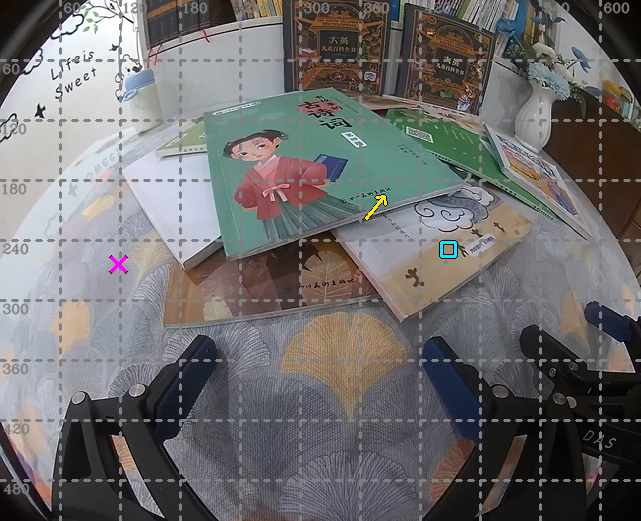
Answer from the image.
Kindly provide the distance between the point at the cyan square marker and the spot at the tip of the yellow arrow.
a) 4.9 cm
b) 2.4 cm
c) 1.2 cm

a

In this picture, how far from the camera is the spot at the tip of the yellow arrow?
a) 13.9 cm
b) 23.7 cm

a

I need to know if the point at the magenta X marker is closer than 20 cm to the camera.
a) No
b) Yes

b

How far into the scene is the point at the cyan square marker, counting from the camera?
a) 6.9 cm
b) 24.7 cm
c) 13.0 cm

c

